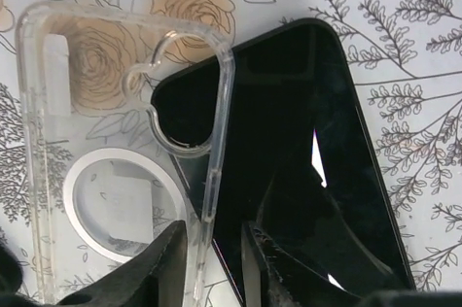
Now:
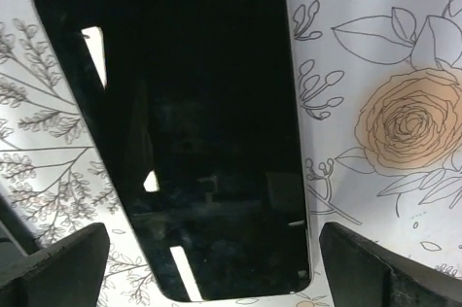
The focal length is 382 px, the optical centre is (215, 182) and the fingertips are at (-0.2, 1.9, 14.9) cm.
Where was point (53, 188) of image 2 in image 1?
[434, 127]
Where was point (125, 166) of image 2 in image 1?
out of view
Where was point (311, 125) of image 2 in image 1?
out of view
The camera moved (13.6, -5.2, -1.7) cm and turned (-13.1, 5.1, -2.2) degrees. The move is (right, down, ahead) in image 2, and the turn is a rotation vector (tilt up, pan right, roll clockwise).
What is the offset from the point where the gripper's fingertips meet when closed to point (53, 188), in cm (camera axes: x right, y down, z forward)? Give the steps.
In image 1: (434, 127)
Lens distortion: small
With the camera's turn undone = (434, 127) rotated by (13.1, -5.1, 2.2) degrees = (405, 46)
Shift in x = 405 − 53 = 352 px
Pixels from centre = 405 − 215 = 190 px
Depth = (focal length × move right − pixels from centre × move ahead) ÷ shift = (382 × 13.6 − 190 × (-1.7)) ÷ 352 = (5195.2 − (-323)) ÷ 352 = 5518.2 ÷ 352 = 15.7 cm
Right of the camera = (x − centre x) × depth ÷ focal length = (53 − 215) × 15.7 ÷ 382 = -6.7 cm
Down from the camera = (y − centre y) × depth ÷ focal length = (188 − 182) × 15.7 ÷ 382 = 0.2 cm
Offset = (right, down, depth) − fingertips = (-6.7, 0.2, 15.7) − (-0.2, 1.9, 14.9) = (-6.5, -1.7, 0.8) cm
Between the fingers? no
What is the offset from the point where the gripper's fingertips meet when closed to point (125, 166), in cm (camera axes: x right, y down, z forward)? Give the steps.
In image 1: out of view, so can't triangulate
Depth by eye ≈ 13.6 cm
Right of the camera = (x − centre x) × depth ÷ focal length = (125 − 215) × 13.6 ÷ 382 = -3.2 cm
Down from the camera = (y − centre y) × depth ÷ focal length = (166 − 182) × 13.6 ÷ 382 = -0.6 cm
Offset = (right, down, depth) − fingertips = (-3.2, -0.6, 13.6) − (-0.2, 1.9, 14.9) = (-3.0, -2.5, -1.3) cm
Between the fingers? no
